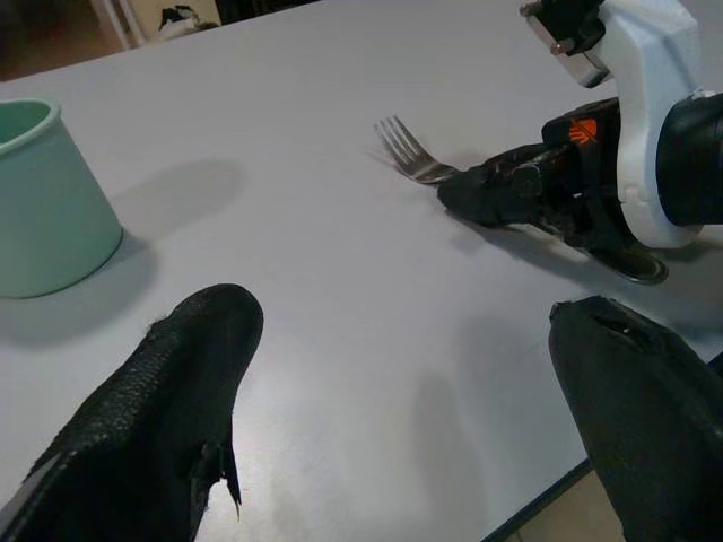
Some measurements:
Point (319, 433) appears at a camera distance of 170 mm.
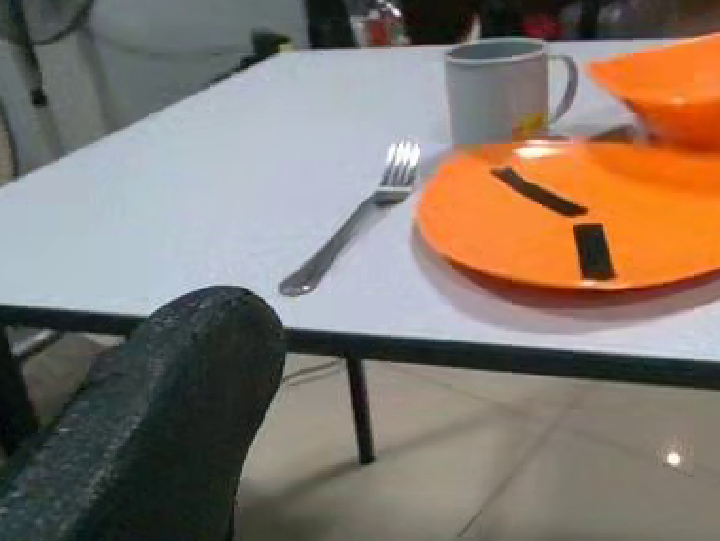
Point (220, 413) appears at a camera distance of 82 mm.
